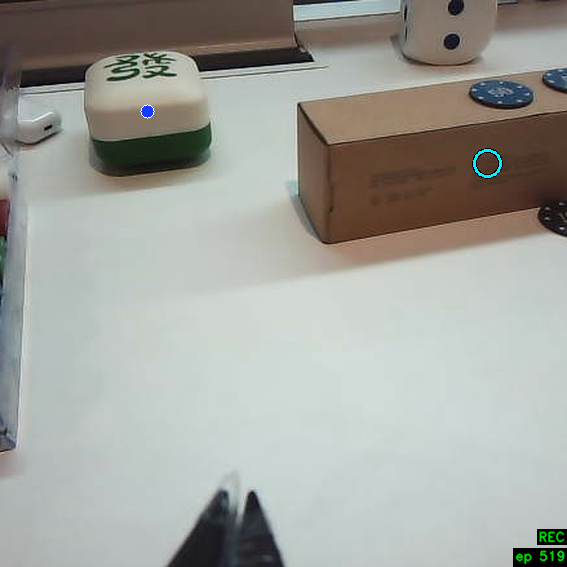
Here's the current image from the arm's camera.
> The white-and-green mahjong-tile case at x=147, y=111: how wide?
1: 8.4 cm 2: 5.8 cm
1
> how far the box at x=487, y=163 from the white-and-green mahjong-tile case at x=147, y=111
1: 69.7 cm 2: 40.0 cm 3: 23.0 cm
3
